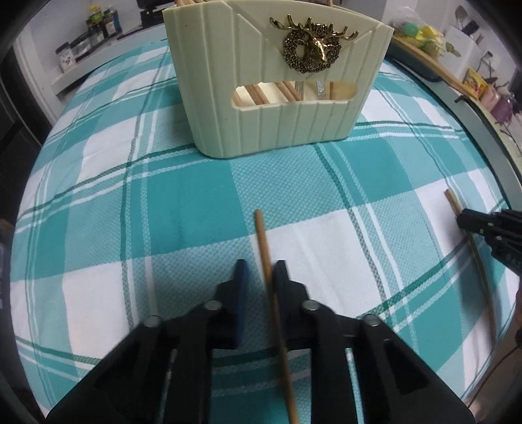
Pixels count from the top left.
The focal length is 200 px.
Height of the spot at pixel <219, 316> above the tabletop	1.7 in
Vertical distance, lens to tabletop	5.0 in
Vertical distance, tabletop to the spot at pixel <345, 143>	0.0 in
